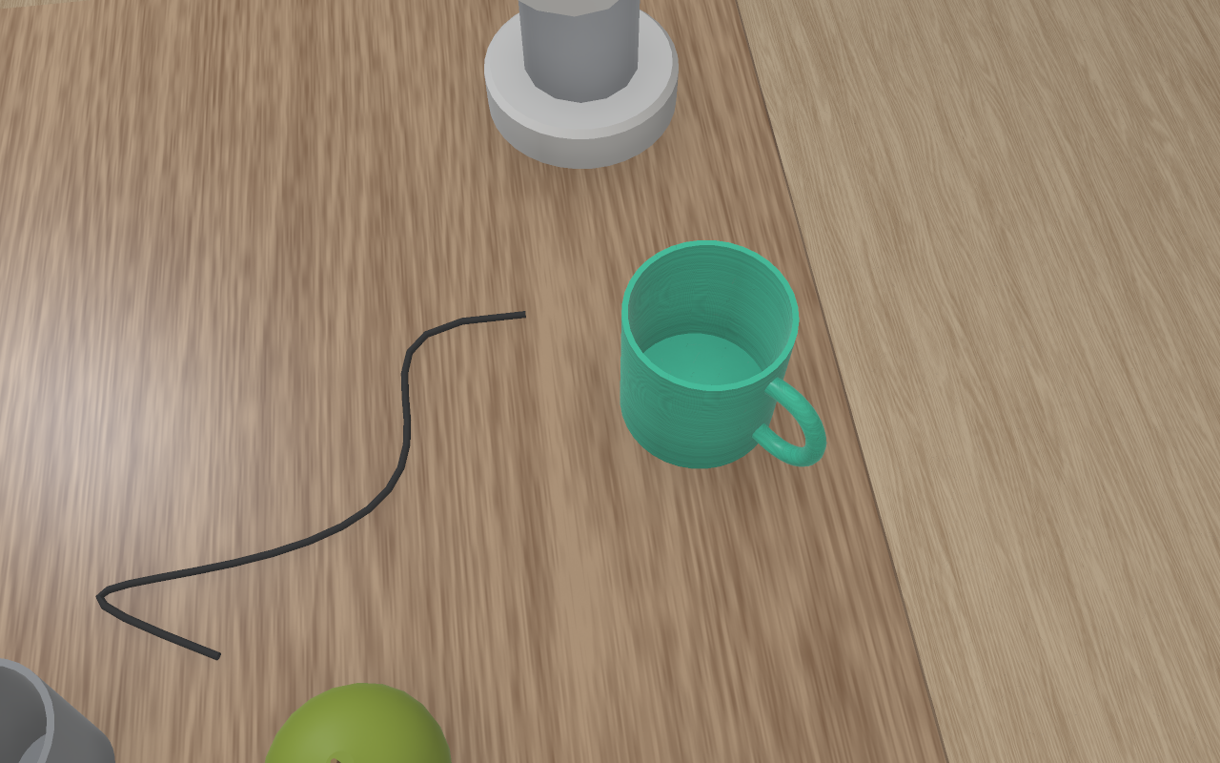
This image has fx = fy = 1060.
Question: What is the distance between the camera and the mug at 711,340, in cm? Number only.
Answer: 59.5

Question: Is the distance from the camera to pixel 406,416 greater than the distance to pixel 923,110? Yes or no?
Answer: No.

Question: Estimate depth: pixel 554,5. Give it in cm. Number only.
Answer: 55.6

